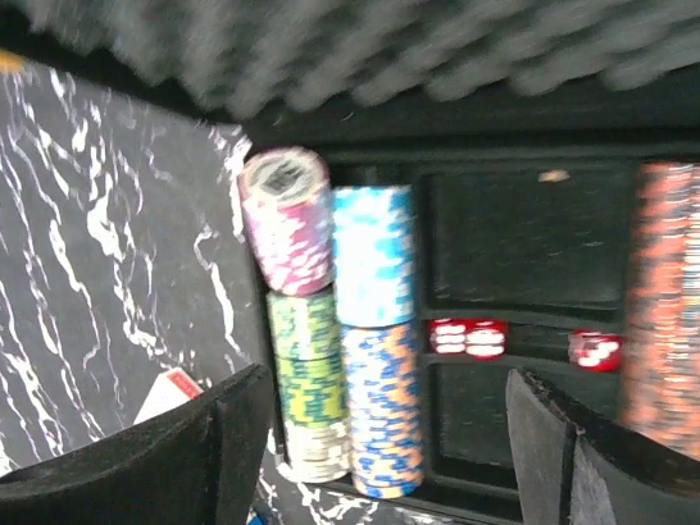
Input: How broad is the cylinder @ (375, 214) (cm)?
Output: Around 3.8 cm
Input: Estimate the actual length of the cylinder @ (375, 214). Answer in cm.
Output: Around 6.8 cm
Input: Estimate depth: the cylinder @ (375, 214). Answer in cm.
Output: Around 26.1 cm
